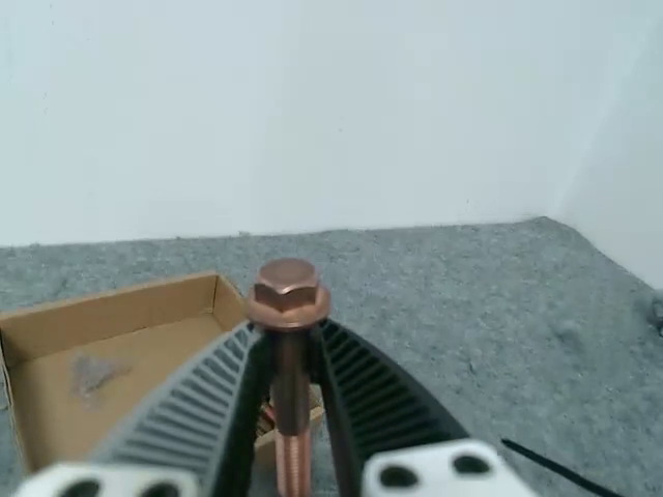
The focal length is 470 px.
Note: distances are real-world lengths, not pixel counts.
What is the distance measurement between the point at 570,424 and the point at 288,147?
1.168ft

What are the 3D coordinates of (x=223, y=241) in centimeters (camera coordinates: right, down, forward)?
(-11.3, -1.1, 49.3)

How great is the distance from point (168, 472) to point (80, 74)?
1.253 feet

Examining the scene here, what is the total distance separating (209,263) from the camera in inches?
18.16

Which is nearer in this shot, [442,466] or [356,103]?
[442,466]

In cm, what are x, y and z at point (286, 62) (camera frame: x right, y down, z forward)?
(-4.0, -17.2, 42.4)

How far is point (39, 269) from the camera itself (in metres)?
0.411

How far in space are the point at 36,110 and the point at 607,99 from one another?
652mm

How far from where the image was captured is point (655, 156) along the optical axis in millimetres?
573

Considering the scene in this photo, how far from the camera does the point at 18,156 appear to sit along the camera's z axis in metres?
0.386

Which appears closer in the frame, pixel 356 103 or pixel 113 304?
pixel 113 304

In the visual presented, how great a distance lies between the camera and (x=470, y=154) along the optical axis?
0.586 meters

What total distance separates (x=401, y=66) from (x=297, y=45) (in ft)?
0.372

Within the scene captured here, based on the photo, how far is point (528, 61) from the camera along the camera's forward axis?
1.731 ft

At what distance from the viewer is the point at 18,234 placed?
0.425 metres

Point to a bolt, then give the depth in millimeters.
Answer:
[288, 300], 107 millimeters

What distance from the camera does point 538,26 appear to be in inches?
19.81

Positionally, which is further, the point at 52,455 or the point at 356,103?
the point at 356,103
